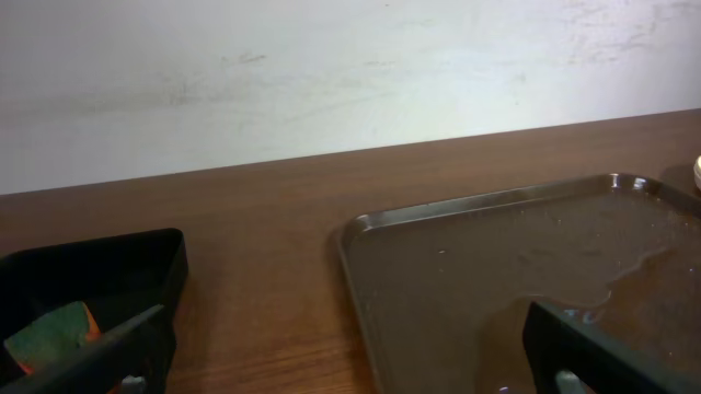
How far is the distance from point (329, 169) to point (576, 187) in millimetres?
349

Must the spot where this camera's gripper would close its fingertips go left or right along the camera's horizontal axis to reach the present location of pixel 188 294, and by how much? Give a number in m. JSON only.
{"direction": "left", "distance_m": 0.160}

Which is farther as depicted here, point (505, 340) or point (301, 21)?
point (301, 21)

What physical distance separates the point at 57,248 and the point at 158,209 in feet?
0.49

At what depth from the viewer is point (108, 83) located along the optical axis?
0.51 metres

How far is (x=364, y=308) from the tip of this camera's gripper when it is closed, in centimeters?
23.4

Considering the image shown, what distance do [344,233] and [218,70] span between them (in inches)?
12.51

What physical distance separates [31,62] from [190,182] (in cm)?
25.3

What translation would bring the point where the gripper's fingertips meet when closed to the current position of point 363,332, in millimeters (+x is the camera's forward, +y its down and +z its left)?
(189, 73, -10)

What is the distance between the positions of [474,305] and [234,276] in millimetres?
237

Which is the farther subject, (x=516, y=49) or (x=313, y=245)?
(x=516, y=49)

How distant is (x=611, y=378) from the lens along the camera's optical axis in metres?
0.07

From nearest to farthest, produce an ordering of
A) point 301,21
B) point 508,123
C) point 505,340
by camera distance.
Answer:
1. point 505,340
2. point 301,21
3. point 508,123

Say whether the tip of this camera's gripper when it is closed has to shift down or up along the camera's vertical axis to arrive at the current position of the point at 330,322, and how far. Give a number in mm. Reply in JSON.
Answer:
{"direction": "down", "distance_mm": 74}

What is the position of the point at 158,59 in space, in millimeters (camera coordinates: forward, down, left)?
(500, -197, 275)

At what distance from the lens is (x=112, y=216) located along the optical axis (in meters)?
0.49

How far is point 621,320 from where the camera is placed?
0.945 ft

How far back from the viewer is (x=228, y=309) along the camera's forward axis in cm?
33.0

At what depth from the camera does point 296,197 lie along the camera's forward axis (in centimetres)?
49.8

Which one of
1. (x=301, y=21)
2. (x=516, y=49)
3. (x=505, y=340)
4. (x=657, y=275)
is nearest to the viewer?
(x=505, y=340)

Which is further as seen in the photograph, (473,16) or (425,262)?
(473,16)

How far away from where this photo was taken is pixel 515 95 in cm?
62.4

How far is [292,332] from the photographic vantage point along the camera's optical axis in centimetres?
30.3

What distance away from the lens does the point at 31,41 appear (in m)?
0.47

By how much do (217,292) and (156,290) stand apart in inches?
2.61

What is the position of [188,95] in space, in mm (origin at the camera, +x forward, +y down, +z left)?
(531, -154, 245)

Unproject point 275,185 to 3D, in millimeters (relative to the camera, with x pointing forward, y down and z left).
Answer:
(535, -19, 115)
